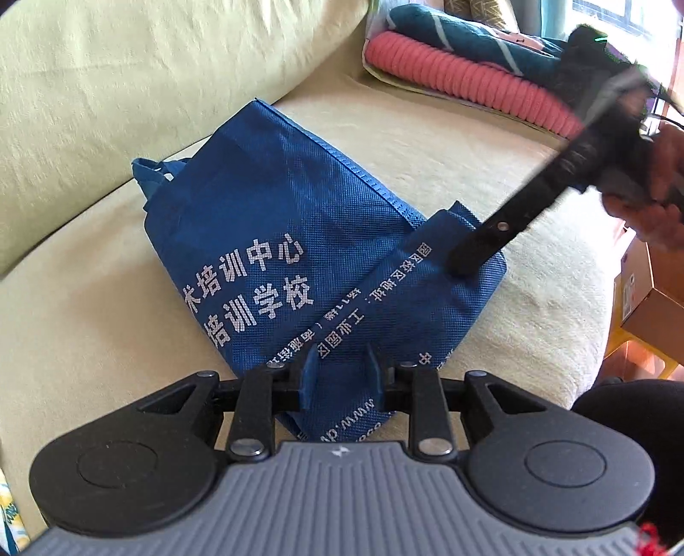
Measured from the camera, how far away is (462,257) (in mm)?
161

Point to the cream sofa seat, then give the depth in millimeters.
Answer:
(86, 334), 195 millimeters

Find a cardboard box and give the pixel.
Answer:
(646,308)

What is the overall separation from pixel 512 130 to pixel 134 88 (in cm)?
56.3

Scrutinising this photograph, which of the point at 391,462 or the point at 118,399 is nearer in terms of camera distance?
the point at 391,462

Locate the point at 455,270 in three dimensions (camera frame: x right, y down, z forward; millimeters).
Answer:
(60, -6, 165)

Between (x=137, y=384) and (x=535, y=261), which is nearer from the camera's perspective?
(x=137, y=384)

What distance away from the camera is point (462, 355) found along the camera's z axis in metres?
0.184

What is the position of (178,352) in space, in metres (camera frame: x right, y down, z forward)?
(-0.109, 0.047, 0.186)

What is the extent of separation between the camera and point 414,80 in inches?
21.99

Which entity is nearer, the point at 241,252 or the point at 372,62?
the point at 241,252

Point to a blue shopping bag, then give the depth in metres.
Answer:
(278, 223), 0.161 metres

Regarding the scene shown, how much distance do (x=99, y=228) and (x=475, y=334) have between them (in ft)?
1.283

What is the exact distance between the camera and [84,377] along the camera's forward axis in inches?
6.71

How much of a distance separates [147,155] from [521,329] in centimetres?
44.4

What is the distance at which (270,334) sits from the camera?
0.510 ft

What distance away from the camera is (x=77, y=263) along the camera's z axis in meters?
0.251

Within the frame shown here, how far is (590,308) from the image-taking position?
0.211 metres

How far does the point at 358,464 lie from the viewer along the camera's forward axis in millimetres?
57

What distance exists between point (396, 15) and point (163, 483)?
806mm
